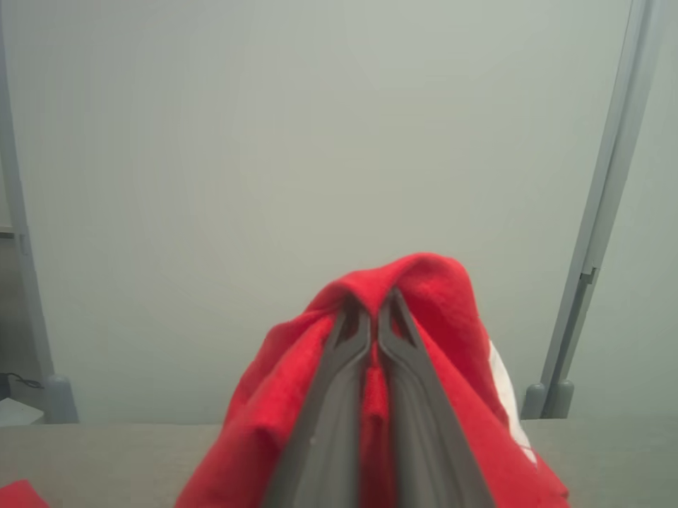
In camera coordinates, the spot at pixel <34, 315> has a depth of 62.1 centimetres.
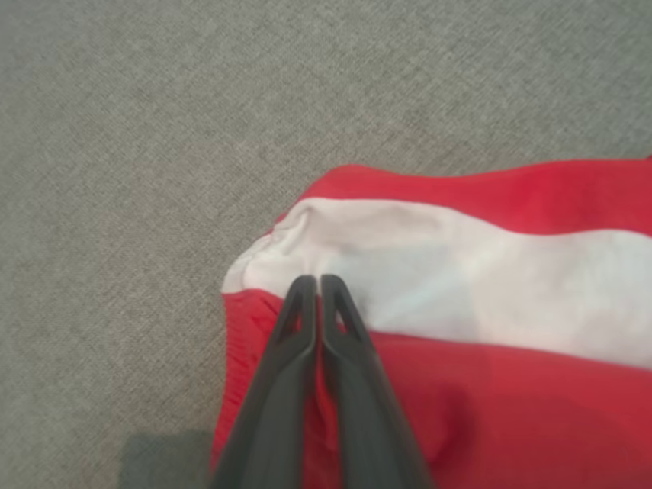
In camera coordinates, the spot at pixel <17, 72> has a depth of 16.8 centimetres.
